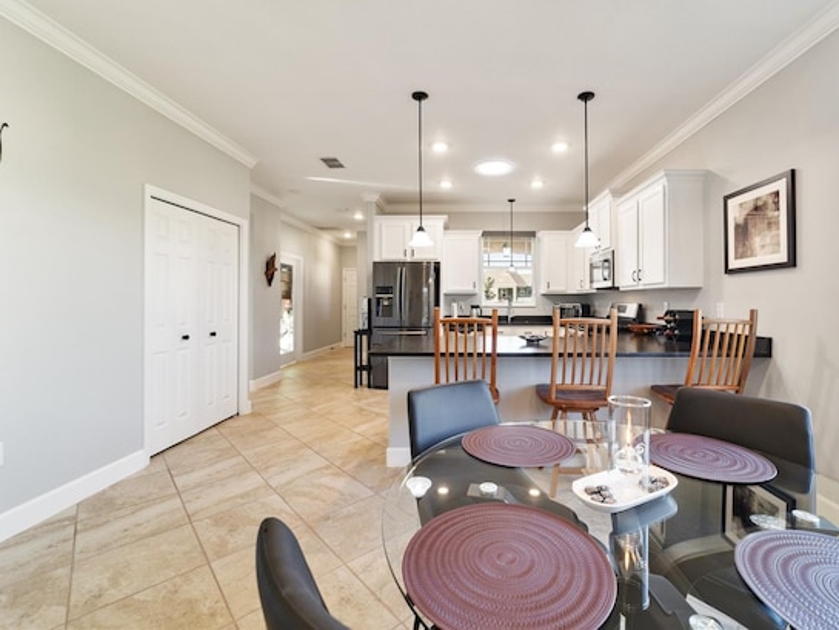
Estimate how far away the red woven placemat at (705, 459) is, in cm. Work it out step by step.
Edges: (650, 447), (777, 473)
Real size: about 40.8 cm
Size in pixels = sqrt((777 - 650)^2 + (473 - 447)^2) = 130 px
Focal length: about 370 px
Distance = focal length * real size / size in pixels = 370 * 40.8 / 130 = 116.1 cm
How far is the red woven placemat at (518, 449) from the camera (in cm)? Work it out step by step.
Edges: (461, 446), (575, 446)
Real size: about 39.6 cm
Size in pixels = 575 - 461 = 114 px
Distance = focal length * real size / size in pixels = 370 * 39.6 / 114 = 128.5 cm
